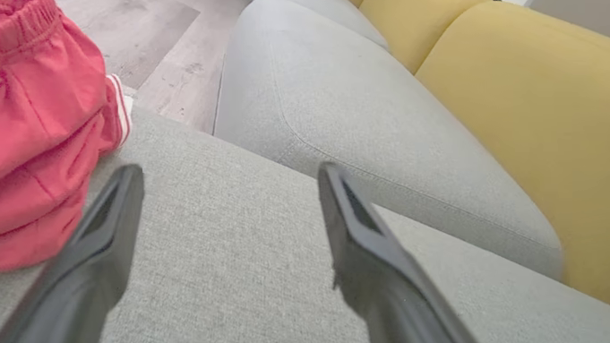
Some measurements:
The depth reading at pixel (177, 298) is nine inches.
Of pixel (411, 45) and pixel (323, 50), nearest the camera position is pixel (323, 50).
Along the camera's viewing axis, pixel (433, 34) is sixty-eight inches out.
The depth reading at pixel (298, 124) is twenty-six inches.
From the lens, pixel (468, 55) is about fifty-seven inches away.
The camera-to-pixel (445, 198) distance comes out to twenty-eight inches.
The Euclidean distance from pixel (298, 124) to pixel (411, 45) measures fifty-one inches.
